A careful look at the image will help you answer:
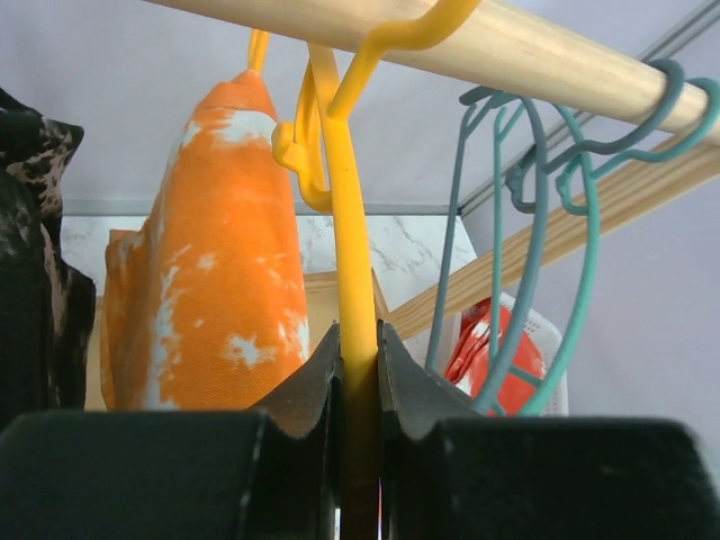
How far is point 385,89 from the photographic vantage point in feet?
2.062

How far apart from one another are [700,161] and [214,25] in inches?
18.46

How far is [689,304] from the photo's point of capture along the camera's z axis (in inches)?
28.84

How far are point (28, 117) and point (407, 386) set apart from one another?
27.1 centimetres

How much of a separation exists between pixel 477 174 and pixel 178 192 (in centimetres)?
85.9

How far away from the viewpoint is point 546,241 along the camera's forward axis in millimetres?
467

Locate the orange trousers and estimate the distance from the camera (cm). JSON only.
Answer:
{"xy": [214, 259], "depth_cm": 18.6}

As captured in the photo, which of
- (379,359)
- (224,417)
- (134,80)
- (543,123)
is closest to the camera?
(224,417)

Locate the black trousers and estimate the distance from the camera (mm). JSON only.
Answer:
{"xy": [28, 281], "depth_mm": 206}

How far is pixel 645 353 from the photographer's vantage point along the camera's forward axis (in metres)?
0.793

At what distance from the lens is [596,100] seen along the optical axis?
7.93 inches

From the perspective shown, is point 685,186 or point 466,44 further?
point 685,186

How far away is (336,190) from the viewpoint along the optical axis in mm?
127

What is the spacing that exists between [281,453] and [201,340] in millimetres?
142

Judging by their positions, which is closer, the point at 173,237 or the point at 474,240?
the point at 173,237

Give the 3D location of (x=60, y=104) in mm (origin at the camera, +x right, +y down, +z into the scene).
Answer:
(-334, -183, 476)

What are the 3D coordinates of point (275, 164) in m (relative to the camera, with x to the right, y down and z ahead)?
(-0.047, -0.055, 0.226)

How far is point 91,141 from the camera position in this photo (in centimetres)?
53.5

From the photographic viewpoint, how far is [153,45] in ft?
1.477
